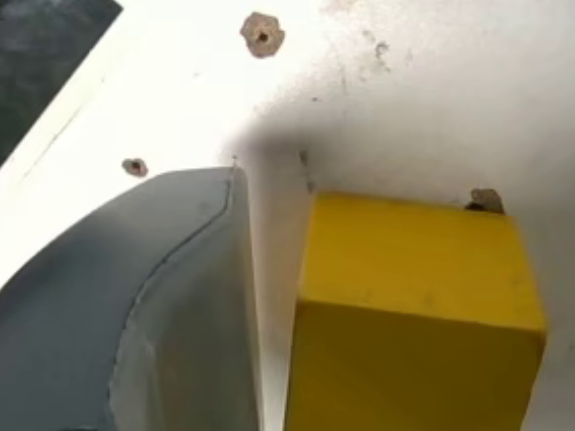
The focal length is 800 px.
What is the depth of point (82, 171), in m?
0.167
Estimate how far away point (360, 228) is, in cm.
14.8
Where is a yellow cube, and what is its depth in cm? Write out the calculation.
Pixel: (411, 342)
Endpoints: (294, 334), (542, 361)
Apparent span = √((542 − 294)² + (361 − 334)²) = 249 px
True span ≈ 3.9 cm
Distance from the camera = focal length × true span / apparent span = 800 × 3.9 / 249 = 12.5 cm
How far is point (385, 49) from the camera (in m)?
0.145
